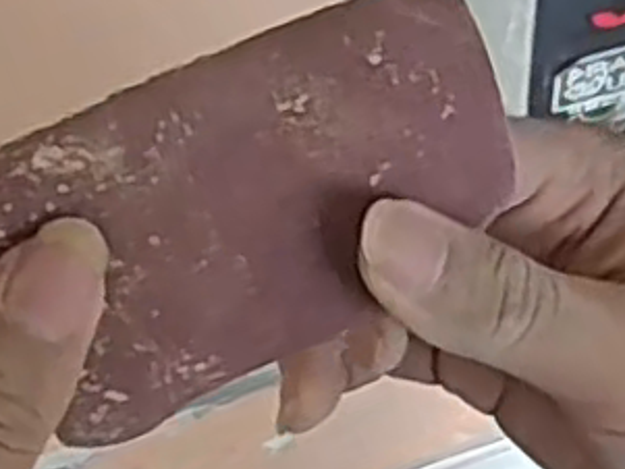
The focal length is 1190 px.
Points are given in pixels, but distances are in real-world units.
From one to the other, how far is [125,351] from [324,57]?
0.063 m

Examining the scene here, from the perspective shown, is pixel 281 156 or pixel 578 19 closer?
pixel 281 156

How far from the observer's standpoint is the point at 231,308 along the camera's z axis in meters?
0.219

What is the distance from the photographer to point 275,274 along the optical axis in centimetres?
21.9

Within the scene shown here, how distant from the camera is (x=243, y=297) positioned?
219 mm

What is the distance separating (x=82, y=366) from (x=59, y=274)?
19 mm

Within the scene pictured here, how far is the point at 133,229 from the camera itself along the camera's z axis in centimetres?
21.0

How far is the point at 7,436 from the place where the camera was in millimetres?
192

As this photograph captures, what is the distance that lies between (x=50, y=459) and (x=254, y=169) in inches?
33.52

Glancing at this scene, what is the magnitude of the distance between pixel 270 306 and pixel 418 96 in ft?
0.154

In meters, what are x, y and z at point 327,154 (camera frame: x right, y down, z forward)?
(0.003, -0.014, 0.213)

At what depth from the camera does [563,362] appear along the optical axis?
21.8 centimetres

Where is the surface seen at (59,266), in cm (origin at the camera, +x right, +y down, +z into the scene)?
(-4.2, 0.6, 20.4)

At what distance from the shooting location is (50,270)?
20.4cm

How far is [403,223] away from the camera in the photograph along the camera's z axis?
0.212 metres

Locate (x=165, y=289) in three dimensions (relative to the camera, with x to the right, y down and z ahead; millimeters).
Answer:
(-26, 10, 214)

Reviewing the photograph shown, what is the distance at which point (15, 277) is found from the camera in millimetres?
203
